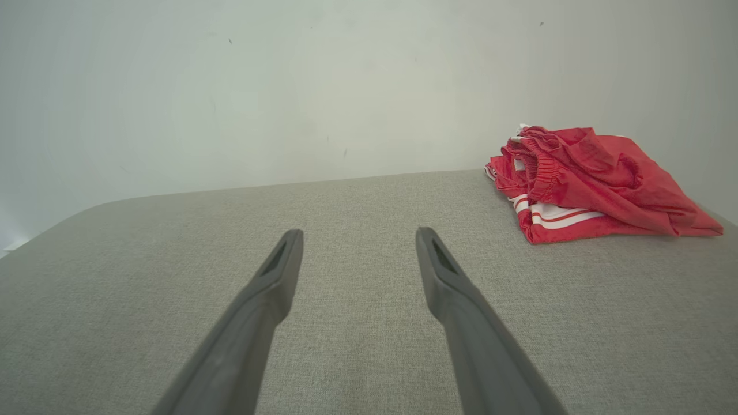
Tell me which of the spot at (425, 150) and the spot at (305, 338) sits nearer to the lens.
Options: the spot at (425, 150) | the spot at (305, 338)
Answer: the spot at (305, 338)
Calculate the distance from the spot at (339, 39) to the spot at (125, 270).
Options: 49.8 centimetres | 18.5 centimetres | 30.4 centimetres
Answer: 49.8 centimetres
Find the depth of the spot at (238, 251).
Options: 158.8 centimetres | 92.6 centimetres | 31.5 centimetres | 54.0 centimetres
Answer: 31.5 centimetres
